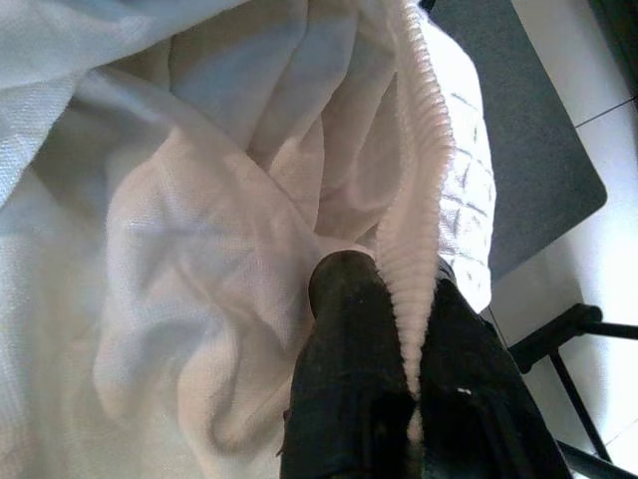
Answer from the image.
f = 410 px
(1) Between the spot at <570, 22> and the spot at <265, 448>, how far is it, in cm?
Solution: About 105.4 cm.
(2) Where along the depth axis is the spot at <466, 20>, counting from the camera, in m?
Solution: About 0.240 m.
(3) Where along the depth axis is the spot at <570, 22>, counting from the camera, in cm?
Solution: About 84.5 cm.
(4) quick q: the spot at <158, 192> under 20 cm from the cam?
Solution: Yep.
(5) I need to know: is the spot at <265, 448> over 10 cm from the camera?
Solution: Nope.
